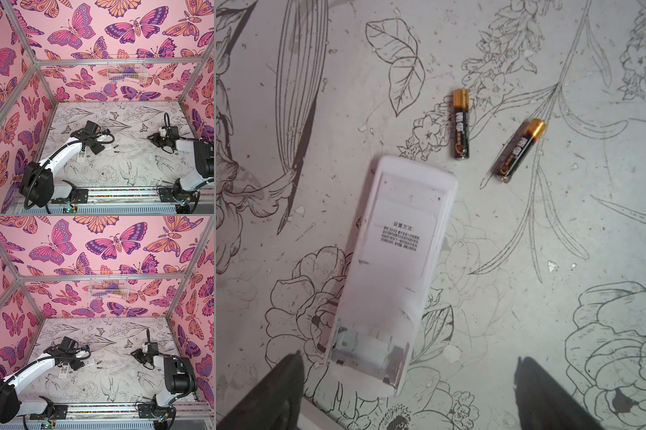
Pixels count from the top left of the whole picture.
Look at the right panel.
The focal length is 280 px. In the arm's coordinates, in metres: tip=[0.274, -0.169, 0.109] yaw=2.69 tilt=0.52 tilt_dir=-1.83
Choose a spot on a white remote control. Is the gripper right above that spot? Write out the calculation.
White remote control: at (396, 268)
Spot straight below the gripper: (418, 305)
Gap right in the image ≈ -0.015 m
Gap up in the image ≈ 0.022 m
Image right, in the arm's axes = (cos(yaw), sin(yaw)) = (cos(2.69), sin(2.69)) = (-0.900, 0.436)
Image up, in the arm's axes = (-sin(yaw), cos(yaw)) = (-0.436, -0.900)
Move = gap right * image right + gap up * image up = -0.015 * (-0.900, 0.436) + 0.022 * (-0.436, -0.900) = (0.004, -0.026) m
Target = tip + move = (0.274, -0.169) + (0.004, -0.026) = (0.278, -0.195) m
Distance to move = sqrt(0.004^2 + (-0.026)^2) = 0.026 m
Lined up (within 0.02 m)? 0.026 >= 0.02, so no
